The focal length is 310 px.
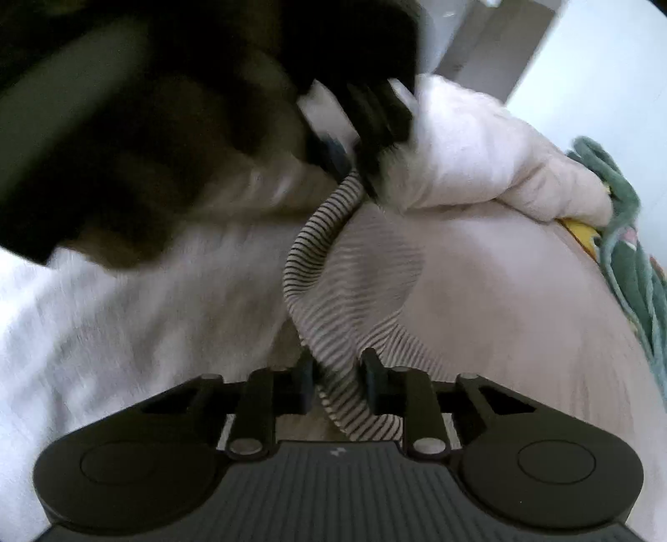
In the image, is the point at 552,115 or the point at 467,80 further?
the point at 467,80

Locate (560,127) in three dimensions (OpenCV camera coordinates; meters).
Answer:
(1.524, -1.092, 1.552)

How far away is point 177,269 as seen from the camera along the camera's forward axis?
0.568 feet

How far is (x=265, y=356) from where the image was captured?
0.533ft

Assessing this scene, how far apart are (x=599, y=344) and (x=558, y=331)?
0.485ft

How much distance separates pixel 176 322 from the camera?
0.153m

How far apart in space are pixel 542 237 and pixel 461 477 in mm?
615

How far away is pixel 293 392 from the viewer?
88 mm

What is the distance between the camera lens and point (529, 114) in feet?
5.713

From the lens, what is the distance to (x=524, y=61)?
167.1cm

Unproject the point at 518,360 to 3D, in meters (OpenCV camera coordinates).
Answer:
(0.163, 0.069, 0.247)

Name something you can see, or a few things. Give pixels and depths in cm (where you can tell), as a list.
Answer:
- green towel [625, 259]
- striped cloth [329, 292]
- pale bed cover [500, 300]: 29.6 cm

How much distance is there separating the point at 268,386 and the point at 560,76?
257.0 centimetres

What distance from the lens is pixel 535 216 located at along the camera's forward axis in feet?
1.857

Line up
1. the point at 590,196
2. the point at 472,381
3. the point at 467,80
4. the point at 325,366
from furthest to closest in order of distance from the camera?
the point at 467,80
the point at 590,196
the point at 325,366
the point at 472,381

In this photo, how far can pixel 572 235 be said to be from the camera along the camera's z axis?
0.710m

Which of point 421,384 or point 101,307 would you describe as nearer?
point 421,384

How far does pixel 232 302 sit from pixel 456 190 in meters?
0.286
